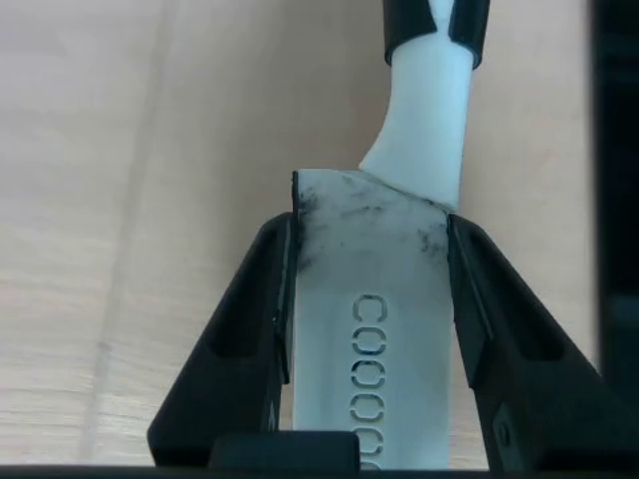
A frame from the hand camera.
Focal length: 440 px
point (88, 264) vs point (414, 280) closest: point (414, 280)
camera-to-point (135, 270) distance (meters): 0.206
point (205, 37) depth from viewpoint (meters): 0.230
